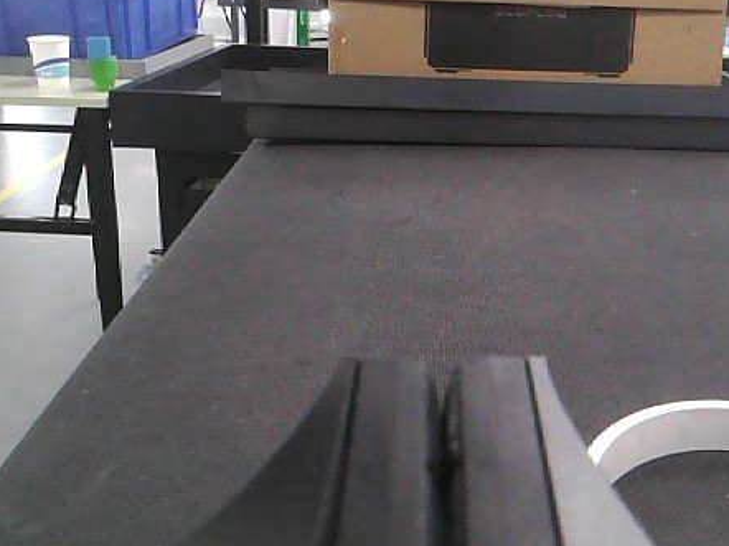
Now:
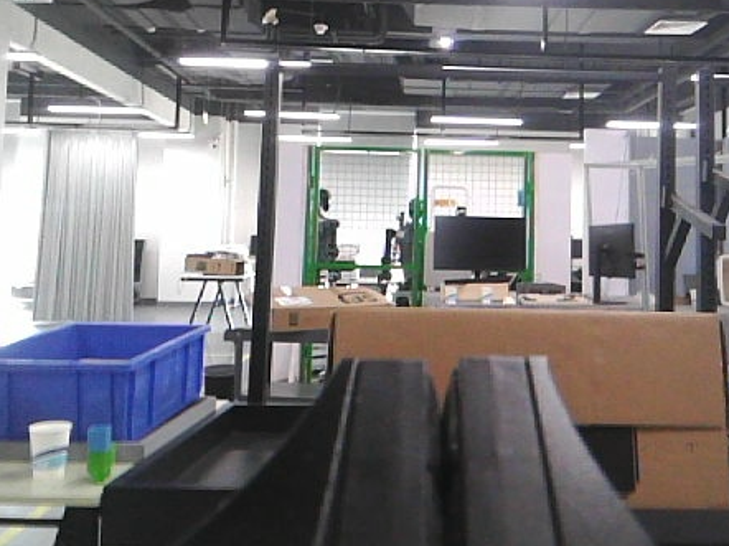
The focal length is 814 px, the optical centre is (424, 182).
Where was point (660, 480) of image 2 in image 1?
[654, 61]
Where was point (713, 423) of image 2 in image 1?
[714, 6]
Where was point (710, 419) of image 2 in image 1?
[712, 3]
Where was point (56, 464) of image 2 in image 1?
[60, 74]
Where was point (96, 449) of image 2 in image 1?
[97, 58]
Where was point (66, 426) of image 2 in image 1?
[65, 38]
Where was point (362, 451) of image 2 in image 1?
on the gripper
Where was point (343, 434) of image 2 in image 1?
on the gripper
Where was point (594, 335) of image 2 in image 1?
out of view
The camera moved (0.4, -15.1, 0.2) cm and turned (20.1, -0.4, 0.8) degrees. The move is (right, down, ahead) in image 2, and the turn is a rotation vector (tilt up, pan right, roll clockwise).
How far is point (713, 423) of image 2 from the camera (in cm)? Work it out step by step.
In image 1: (714, 6)
Lens distortion: small
Without the rotation = (714, 6) rotated by (-20.1, 0.4, -0.8) degrees = (716, 291)
Disparity in y = 291 - 423 = -132 px
Pixels from centre = 291 - 182 = 109 px
Depth = (focal length × move down - pixels from centre × move ahead) / disparity = (814 × (-15.1) - 109 × 0.2) / (-132) = (-12291.4 - 21.8) / (-132) = -12313.2 / (-132) = 93.3 cm
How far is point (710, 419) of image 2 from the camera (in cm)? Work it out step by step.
In image 1: (712, 3)
Lens distortion: small
Without the rotation = (712, 3) rotated by (-20.1, 0.4, -0.8) degrees = (713, 288)
Disparity in y = 288 - 419 = -131 px
Pixels from centre = 288 - 182 = 106 px
Depth = (focal length × move down - pixels from centre × move ahead) / disparity = (814 × (-15.1) - 106 × 0.2) / (-131) = (-12291.4 - 21.2) / (-131) = -12312.6 / (-131) = 94.0 cm
